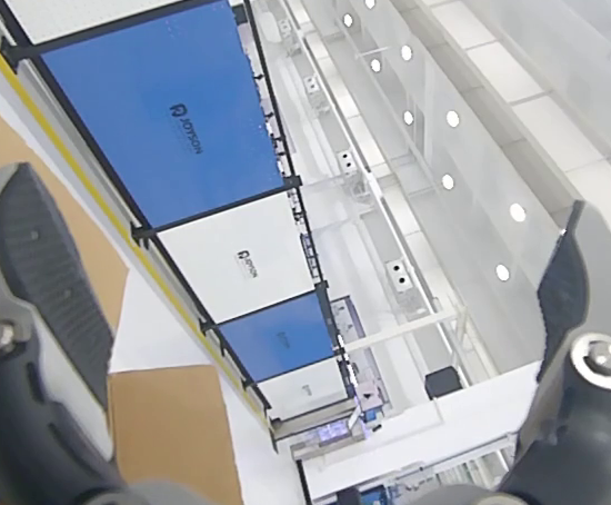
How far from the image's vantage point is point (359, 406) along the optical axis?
21.363 ft

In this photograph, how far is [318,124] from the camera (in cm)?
749.8

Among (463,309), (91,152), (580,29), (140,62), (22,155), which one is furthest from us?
(463,309)

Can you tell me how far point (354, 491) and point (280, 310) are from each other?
284.1cm

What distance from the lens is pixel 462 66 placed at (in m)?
6.50

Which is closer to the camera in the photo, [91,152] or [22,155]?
[22,155]

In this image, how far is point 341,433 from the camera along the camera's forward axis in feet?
21.63

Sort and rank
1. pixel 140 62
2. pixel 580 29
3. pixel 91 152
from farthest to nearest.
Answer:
pixel 580 29 > pixel 91 152 > pixel 140 62

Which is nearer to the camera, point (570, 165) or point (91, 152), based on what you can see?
point (91, 152)

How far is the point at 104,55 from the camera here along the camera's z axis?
8.023ft

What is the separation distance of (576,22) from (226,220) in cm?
421.4

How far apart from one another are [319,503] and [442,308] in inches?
107.13

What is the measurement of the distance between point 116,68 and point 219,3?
610 millimetres

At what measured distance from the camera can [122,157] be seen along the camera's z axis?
298.1 cm

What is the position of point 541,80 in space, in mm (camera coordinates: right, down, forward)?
(2691, -1941, 5811)

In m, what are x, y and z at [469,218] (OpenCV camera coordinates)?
(2.200, -0.455, 7.120)

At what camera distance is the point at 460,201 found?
23.668ft

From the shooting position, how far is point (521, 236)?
636.3 centimetres

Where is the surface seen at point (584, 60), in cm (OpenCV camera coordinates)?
(288.2, -196.0, 520.9)

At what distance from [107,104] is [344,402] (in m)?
4.63

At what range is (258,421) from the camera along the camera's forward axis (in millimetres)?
5619

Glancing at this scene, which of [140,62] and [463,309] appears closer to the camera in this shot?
[140,62]

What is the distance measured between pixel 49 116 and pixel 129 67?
0.48m
